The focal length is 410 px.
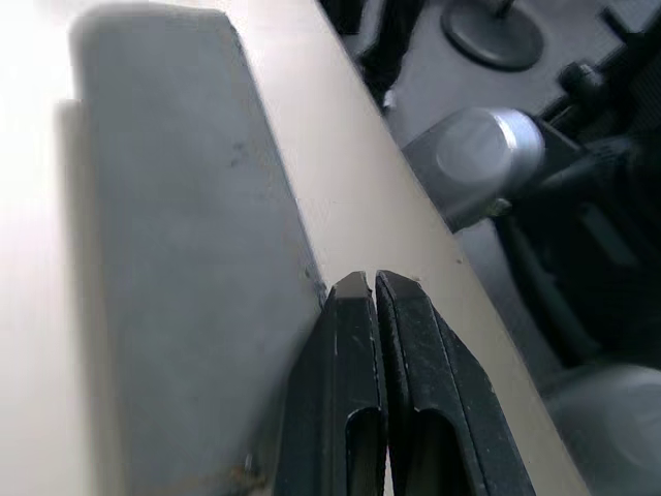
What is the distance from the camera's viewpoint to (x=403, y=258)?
0.156 meters

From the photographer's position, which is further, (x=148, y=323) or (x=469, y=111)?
(x=469, y=111)

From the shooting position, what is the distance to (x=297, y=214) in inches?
4.33

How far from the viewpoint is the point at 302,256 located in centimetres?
10.3

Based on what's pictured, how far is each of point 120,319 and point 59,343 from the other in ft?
0.152

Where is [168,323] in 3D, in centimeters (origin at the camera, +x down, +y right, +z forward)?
(1.6, -3.5, 8.8)

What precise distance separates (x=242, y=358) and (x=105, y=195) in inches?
2.18

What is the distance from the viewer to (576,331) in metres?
0.329

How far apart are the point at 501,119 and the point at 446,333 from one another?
0.324 m

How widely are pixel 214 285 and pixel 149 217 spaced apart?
25mm

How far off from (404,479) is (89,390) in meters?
0.095

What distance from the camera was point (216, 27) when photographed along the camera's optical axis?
0.455 ft

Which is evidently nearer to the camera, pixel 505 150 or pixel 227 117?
pixel 227 117

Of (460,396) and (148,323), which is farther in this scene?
(148,323)

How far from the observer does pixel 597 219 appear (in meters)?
0.301

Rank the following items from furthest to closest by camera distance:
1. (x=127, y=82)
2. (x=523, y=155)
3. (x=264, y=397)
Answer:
(x=523, y=155)
(x=127, y=82)
(x=264, y=397)

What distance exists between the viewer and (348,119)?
0.185 m

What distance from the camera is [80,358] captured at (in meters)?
0.117

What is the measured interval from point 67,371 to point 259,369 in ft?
0.225

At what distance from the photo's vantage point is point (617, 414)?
28.5 cm

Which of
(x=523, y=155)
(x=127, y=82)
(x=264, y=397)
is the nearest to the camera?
(x=264, y=397)

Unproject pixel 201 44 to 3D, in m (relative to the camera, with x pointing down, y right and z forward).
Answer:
(-0.068, -0.043, 0.132)

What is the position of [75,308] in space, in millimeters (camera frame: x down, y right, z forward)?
(18, -79, 124)
